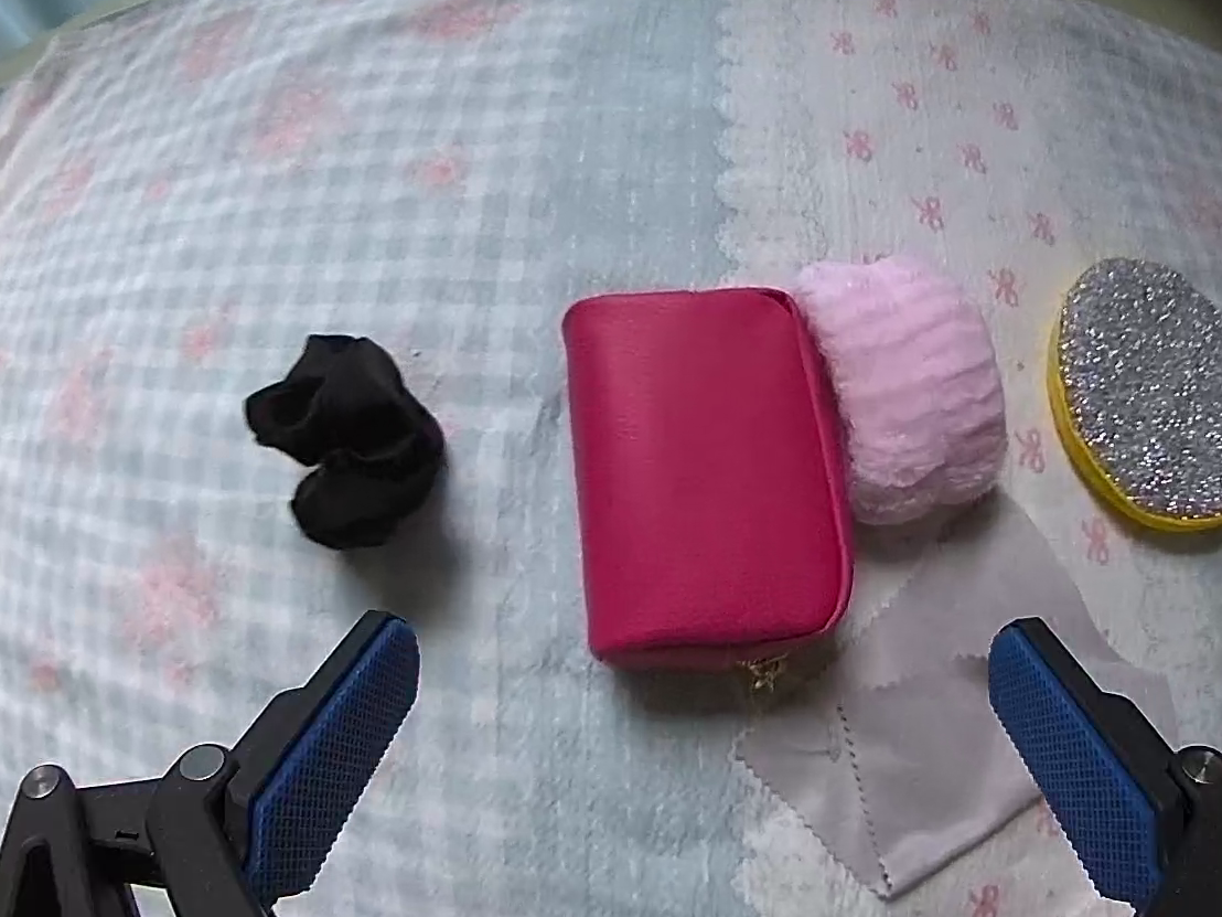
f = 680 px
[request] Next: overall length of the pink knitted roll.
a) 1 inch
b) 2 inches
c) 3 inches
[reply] c
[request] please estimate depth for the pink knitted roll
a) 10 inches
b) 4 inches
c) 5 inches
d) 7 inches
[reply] d
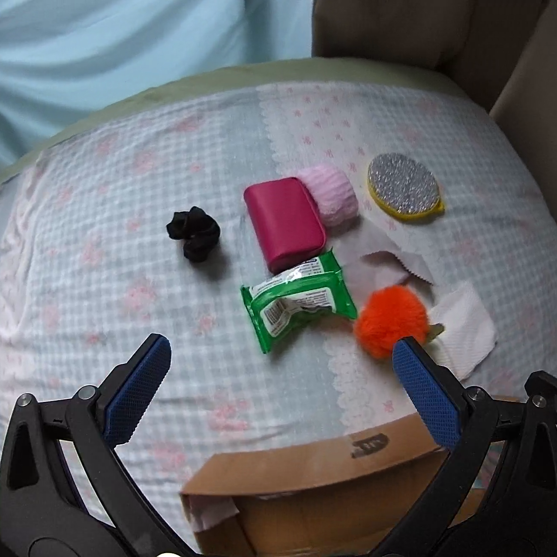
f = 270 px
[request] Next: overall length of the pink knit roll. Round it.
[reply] 3 inches
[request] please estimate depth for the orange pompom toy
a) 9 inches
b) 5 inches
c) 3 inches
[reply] a
